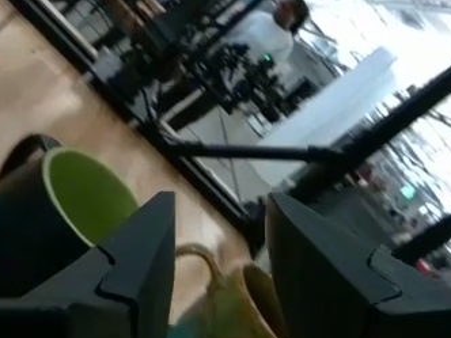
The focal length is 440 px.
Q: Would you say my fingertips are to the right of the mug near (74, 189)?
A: yes
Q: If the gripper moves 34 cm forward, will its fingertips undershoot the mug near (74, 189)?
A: no
